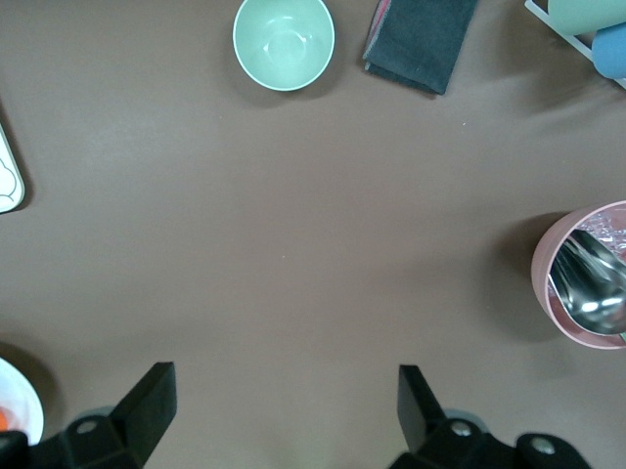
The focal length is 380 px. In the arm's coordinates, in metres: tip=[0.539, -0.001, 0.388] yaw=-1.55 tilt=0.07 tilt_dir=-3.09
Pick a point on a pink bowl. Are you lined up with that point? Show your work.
Pink bowl: at (549, 246)
Where the gripper would land: (304, 228)
Error right in the image ~ 0.316 m
Error up in the image ~ -0.015 m
Image right, in the arm's axes = (cos(yaw), sin(yaw)) = (cos(-1.55), sin(-1.55)) = (0.021, -1.000)
Image up, in the arm's axes = (-sin(yaw), cos(yaw)) = (1.000, 0.021)
Move = error right * image right + error up * image up = 0.316 * (0.021, -1.000) + (-0.015) * (1.000, 0.021) = (-0.008, -0.316) m
New position = tip + move = (0.539, -0.001) + (-0.008, -0.316) = (0.531, -0.317) m
Length of the move = sqrt((-0.008)**2 + (-0.316)**2) = 0.316 m
Lined up (within 0.02 m)? 0.316 >= 0.02, so no
